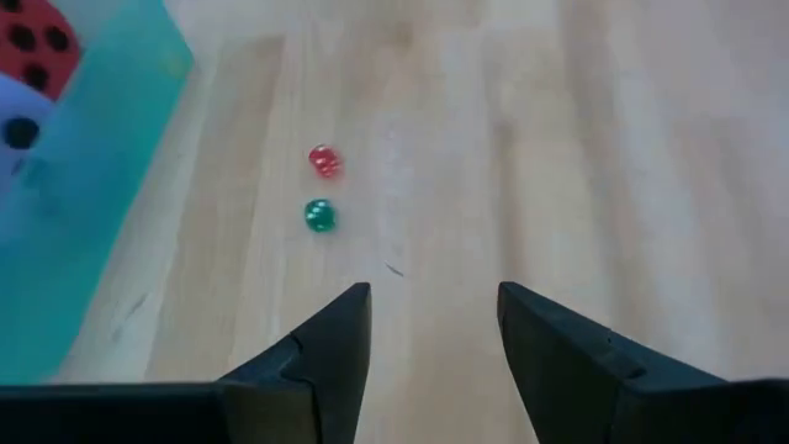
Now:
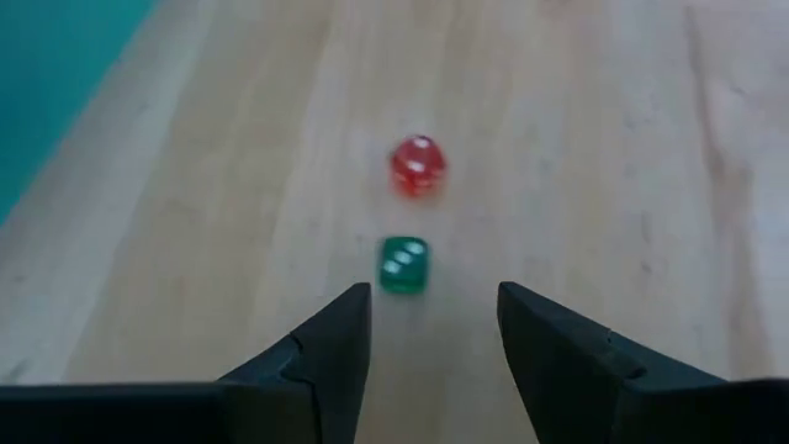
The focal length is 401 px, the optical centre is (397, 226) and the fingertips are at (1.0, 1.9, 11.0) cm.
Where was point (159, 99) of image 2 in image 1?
[187, 152]
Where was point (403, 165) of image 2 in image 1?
[314, 161]
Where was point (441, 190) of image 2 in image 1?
[340, 174]
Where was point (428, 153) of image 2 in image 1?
[325, 154]
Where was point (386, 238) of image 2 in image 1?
[310, 203]
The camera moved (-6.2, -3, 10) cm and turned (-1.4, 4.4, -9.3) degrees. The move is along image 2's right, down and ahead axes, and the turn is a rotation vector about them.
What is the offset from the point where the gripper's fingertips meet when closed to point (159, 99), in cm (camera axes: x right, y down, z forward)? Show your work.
Same point in image 1: (187, 152)
Lens distortion: small
Corrected for the turn = (187, 152) rotated by (1.4, -4.4, 9.3) degrees = (161, 101)
Shift in x = 161 - 159 = 2 px, too small to triangulate
Estimated depth ≈ 13.5 cm
Right of the camera = (x - centre x) × depth / focal length = (159 - 397) × 13.5 / 401 = -8.0 cm
Down from the camera = (y - centre y) × depth / focal length = (99 - 226) × 13.5 / 401 = -4.3 cm
From the fingertips = (right, down, depth) - fingertips = (-8.0, -4.3, 13.5) - (1.0, 1.9, 11.0) = (-9.0, -6.2, 2.5) cm
Between the fingers? no
